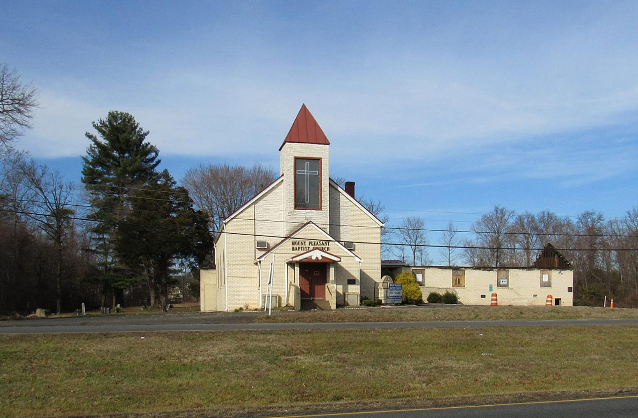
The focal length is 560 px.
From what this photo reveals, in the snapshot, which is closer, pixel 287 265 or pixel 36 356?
pixel 36 356

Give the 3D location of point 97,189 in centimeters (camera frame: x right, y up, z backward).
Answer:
(-2311, 204, -5847)

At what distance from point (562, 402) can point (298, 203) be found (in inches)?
991

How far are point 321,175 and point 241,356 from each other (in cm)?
2110

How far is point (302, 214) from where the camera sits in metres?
34.6

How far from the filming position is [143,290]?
69125mm

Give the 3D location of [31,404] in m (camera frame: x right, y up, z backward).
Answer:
(-5.24, -3.56, -10.21)

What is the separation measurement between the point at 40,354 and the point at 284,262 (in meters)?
18.4

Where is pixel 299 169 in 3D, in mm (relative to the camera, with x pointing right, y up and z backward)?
(-1226, 2466, -34781)

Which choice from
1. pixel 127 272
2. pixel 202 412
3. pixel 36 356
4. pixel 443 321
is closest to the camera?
pixel 202 412

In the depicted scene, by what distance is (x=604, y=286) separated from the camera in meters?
64.3

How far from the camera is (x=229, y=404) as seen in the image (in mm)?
10297

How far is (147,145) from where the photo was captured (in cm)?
6316

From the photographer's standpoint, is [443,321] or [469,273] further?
[469,273]

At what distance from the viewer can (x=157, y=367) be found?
1343 centimetres

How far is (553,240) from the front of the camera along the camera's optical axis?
246 feet

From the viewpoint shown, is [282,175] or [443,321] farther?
[282,175]

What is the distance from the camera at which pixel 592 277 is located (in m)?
69.9

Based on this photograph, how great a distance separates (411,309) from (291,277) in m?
7.80

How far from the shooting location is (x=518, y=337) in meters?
18.9

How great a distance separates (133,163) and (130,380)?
51.5 m

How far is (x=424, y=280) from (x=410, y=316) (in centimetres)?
1675

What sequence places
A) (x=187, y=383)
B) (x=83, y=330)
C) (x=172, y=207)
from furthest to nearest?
(x=172, y=207)
(x=83, y=330)
(x=187, y=383)
